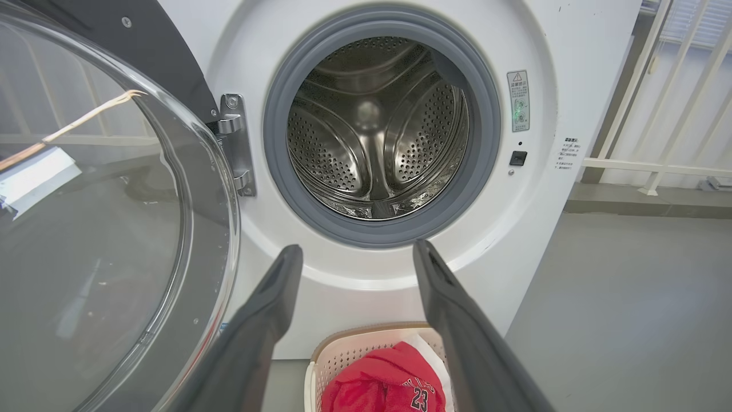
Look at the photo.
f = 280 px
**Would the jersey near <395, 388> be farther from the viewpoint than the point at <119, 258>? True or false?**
True.

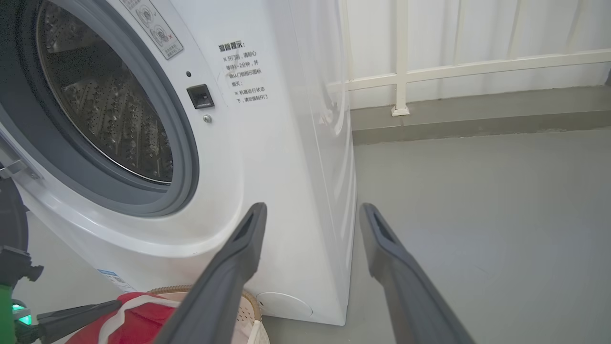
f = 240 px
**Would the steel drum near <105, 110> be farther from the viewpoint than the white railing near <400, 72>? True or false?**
False.

